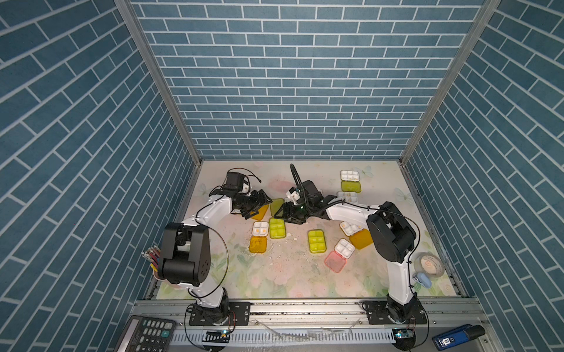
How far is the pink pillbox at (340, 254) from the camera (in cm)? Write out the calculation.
Edge pixels: (330, 269), (349, 239)
True size: about 14.5 cm
Size in pixels = sqrt((349 - 330)^2 + (269 - 239)^2) = 36 px
Focal length: about 220 px
Distance = focal length * true size / size in pixels = 220 * 14.5 / 36 = 88.6 cm
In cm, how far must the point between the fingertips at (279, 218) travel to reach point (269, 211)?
11.5
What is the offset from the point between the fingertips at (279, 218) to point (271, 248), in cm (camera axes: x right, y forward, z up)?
-3.3, -0.6, -12.2
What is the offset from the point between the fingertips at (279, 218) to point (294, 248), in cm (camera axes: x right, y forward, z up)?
6.5, -0.1, -12.4
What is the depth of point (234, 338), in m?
0.713
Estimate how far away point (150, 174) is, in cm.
85.4
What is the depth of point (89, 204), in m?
0.600
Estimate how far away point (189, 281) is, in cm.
46.9
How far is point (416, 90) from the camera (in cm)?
95.4
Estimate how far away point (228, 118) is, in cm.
106.0
